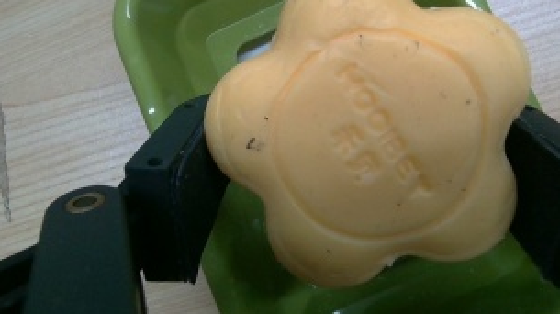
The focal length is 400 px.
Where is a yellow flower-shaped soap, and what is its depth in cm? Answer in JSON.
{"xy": [358, 120], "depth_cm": 5.9}
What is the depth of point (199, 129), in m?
0.078
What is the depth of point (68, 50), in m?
0.148
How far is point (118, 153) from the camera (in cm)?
14.1
